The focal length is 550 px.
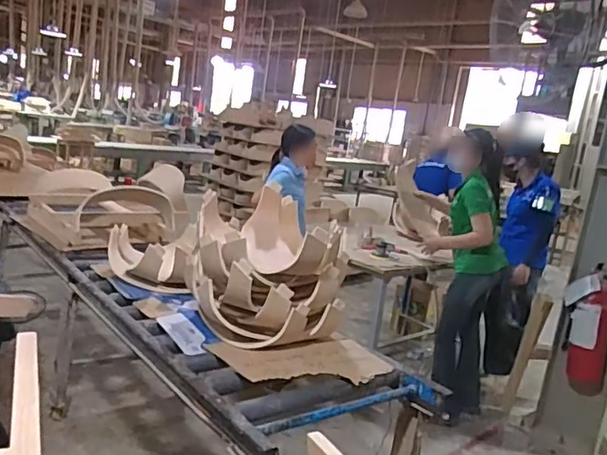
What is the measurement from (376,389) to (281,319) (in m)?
0.354

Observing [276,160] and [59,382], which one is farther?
[276,160]

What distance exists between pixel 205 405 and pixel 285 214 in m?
0.778

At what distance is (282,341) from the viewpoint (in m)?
1.696

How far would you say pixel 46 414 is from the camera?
2261mm

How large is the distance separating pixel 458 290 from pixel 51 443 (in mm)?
1991

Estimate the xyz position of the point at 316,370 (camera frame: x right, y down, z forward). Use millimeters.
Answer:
(36, 412, 1590)

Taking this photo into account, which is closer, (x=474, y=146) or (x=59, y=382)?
(x=59, y=382)

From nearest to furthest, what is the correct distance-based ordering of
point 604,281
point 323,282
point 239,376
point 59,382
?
1. point 239,376
2. point 323,282
3. point 59,382
4. point 604,281

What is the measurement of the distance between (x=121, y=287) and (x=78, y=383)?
0.820m

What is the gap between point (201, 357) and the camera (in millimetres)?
1624

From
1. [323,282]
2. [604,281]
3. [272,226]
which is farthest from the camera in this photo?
[604,281]

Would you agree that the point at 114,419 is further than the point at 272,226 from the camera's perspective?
Yes

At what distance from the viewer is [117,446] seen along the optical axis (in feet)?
7.274

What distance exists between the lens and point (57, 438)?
85.86 inches

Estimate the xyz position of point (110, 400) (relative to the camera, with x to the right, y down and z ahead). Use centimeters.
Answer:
(-93.5, 83.9, 260.8)

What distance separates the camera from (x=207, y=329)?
1.787 meters

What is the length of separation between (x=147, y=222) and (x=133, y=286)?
0.638m

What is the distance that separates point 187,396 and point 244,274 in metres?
0.375

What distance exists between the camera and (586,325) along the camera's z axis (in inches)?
102.03

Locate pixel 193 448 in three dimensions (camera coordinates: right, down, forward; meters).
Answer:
(-0.475, 0.951, 2.335)

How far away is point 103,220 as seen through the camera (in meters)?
2.566

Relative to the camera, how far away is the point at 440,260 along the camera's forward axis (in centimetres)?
285.8
